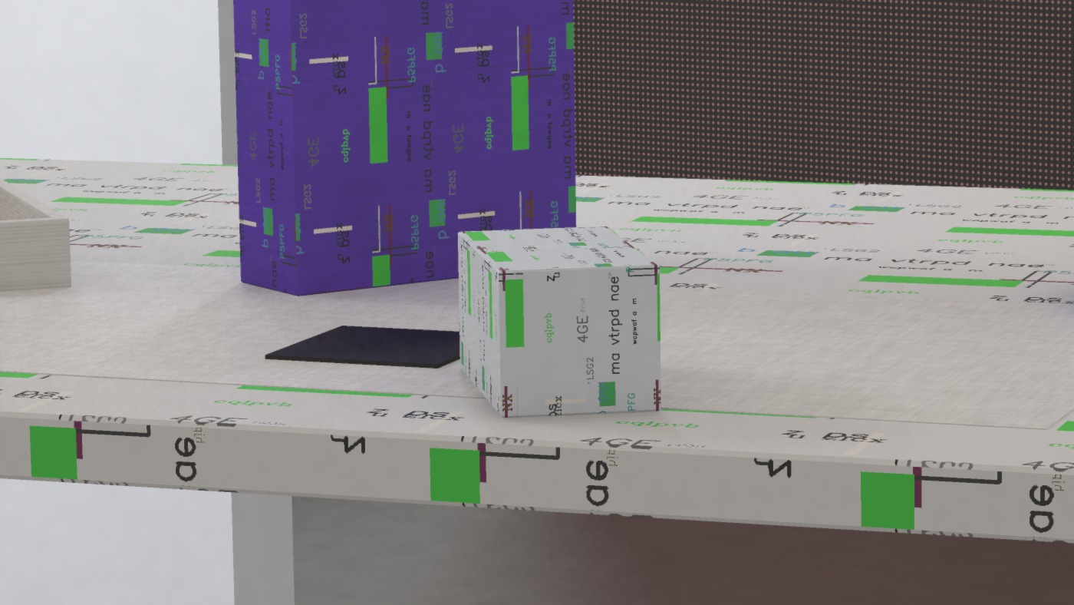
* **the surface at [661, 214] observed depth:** 7.5ft.
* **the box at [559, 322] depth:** 5.5ft.
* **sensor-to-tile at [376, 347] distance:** 6.1ft.
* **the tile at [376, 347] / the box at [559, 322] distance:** 0.6ft.
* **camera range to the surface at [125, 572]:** 11.8ft.
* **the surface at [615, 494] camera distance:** 5.3ft.
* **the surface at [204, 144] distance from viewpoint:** 11.5ft.
